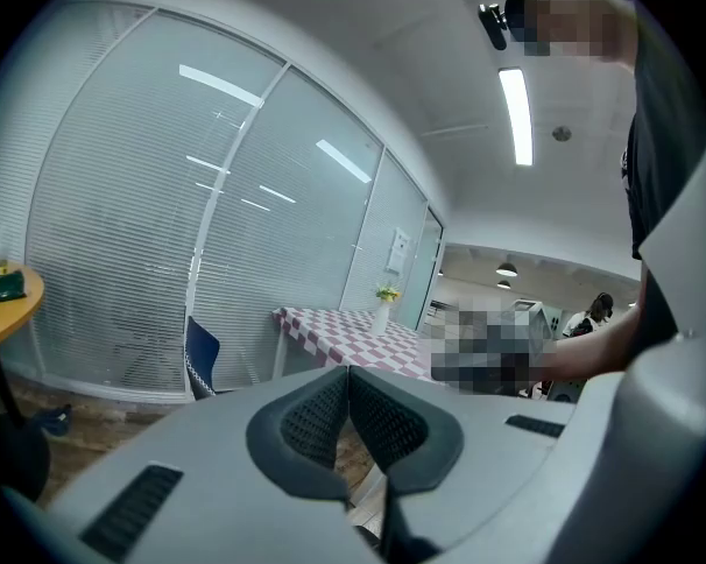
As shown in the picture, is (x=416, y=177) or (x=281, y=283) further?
(x=416, y=177)

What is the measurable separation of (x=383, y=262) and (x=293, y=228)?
110.2 centimetres

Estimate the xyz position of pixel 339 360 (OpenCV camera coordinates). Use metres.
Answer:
(-0.058, 0.347, 0.736)

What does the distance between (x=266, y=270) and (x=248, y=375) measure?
0.796 m

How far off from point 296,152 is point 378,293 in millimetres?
1139

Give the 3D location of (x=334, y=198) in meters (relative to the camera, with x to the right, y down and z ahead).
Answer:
(-0.144, -0.670, 1.327)

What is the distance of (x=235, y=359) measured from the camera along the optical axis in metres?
1.019

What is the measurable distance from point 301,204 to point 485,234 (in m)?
3.135

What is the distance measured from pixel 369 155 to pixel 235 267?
60.01 inches

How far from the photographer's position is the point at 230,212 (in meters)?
0.846

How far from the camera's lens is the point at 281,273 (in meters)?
1.153

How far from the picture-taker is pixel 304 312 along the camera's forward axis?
121.2 cm

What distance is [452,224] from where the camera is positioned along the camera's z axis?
3.091m

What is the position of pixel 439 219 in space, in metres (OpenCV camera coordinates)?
(1.544, -1.107, 2.850)

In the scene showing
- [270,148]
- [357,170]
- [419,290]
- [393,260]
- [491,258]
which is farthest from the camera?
[491,258]

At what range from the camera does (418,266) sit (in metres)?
2.638

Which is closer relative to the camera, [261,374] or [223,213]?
[223,213]

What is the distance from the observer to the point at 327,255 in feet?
4.584

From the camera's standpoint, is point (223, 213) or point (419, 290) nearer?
point (223, 213)

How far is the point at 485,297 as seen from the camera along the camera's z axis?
14.694 ft

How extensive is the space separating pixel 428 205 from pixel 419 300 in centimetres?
155.5

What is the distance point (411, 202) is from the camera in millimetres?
2122

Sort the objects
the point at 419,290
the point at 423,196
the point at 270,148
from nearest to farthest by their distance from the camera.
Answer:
the point at 270,148
the point at 423,196
the point at 419,290
